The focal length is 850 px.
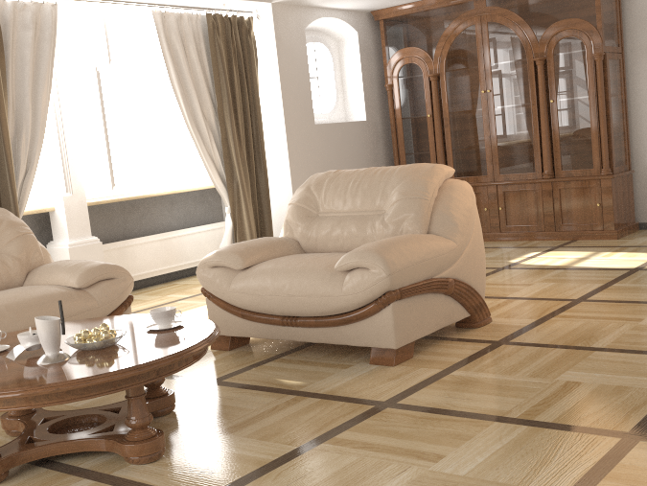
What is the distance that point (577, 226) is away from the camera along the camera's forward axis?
737cm

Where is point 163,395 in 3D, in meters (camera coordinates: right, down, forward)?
(-0.67, 0.64, 3.59)

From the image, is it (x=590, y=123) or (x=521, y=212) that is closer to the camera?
(x=590, y=123)

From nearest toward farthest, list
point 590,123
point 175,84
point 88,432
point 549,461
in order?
point 549,461 → point 88,432 → point 175,84 → point 590,123

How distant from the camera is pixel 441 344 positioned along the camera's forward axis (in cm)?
426

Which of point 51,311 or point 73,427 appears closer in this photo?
point 73,427

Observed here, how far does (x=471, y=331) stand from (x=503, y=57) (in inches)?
153

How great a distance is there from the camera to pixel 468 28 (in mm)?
7785

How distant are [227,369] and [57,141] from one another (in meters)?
2.72

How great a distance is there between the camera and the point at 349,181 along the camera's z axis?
15.7 feet

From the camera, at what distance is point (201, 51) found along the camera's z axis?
274 inches

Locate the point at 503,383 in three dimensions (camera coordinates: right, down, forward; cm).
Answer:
(75, 58, 349)

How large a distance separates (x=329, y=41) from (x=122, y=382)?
603cm

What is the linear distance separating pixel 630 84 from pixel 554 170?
3.31 feet

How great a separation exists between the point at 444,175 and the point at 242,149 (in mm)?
2912

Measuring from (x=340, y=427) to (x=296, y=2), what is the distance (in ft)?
16.7

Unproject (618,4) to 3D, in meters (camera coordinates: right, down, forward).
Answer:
(2.57, -2.07, 7.32)

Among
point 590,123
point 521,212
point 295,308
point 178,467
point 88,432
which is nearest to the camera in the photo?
point 178,467

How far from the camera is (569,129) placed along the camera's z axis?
733cm

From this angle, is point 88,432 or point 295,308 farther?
point 295,308

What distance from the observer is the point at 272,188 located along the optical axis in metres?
7.66

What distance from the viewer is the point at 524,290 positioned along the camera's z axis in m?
5.39

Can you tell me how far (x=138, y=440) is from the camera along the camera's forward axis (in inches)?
119
